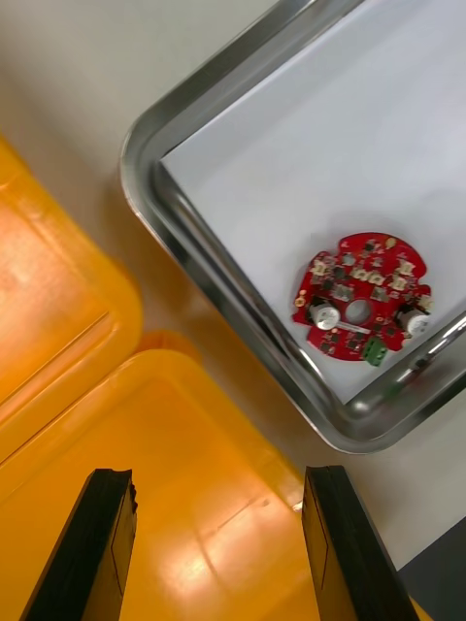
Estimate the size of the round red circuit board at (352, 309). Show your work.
Real span ≈ 8.9 cm
Endpoints: (322, 350), (403, 242)
Span in the image = sqrt((403 - 322)^2 + (350 - 242)^2) = 135 px
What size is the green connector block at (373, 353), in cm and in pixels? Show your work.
Real span ≈ 1.7 cm
Endpoints: (368, 362), (381, 340)
Span in the image = sqrt((381 - 368)^2 + (362 - 340)^2) = 26 px
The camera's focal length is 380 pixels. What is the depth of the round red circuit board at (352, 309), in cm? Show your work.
Distance = focal length * real span / span in the image = 380 * 8.9 / 135 = 25.1 cm
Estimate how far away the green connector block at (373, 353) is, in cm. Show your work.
Distance = focal length * real span / span in the image = 380 * 1.7 / 26 = 24.8 cm
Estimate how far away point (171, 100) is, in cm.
20.1
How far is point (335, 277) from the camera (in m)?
0.246
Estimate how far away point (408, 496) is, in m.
0.304
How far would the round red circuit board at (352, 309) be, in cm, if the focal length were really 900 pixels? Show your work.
Distance = focal length * real span / span in the image = 900 * 8.9 / 135 = 59.3 cm
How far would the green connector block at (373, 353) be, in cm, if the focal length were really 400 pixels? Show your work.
Distance = focal length * real span / span in the image = 400 * 1.7 / 26 = 26.2 cm
